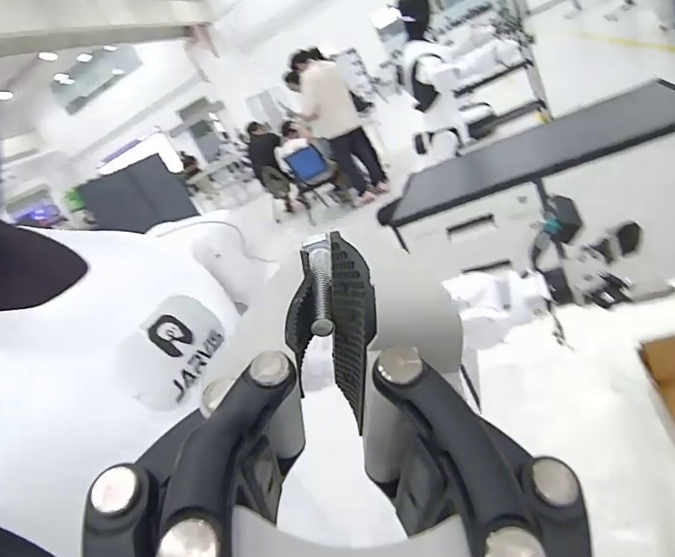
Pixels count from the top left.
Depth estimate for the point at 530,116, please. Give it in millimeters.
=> approx. 2531mm
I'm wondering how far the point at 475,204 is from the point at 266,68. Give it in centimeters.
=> approx. 618.9cm
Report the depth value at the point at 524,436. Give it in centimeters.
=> approx. 62.2cm
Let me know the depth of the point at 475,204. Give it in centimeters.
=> approx. 97.1cm
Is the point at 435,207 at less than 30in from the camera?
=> no
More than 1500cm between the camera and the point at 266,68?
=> no
